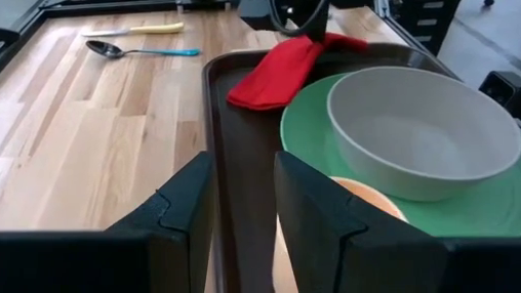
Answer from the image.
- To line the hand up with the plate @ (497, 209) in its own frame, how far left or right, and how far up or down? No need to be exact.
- It's 25 centimeters to the right and 13 centimeters down in the gripper's frame.
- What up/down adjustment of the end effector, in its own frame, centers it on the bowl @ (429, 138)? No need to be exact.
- The gripper's vertical error to the bowl @ (429, 138), expressed in its own frame, is 10 centimeters down.
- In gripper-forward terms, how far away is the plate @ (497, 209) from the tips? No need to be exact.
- Close to 16 centimeters.
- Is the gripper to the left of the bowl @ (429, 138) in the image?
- yes
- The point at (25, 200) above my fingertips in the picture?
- No.
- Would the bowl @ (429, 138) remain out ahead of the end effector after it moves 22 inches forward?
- no
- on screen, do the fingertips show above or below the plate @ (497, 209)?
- The fingertips appear above the plate @ (497, 209) in the 2D image.
